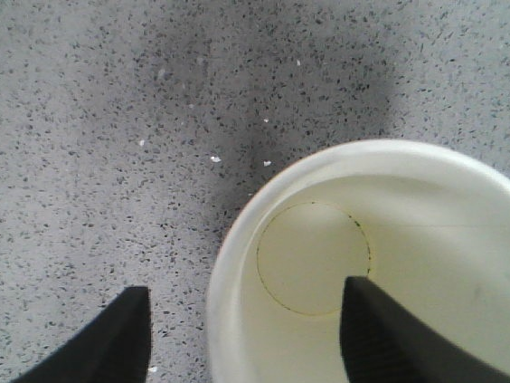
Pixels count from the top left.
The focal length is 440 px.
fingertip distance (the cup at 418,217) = 75 mm
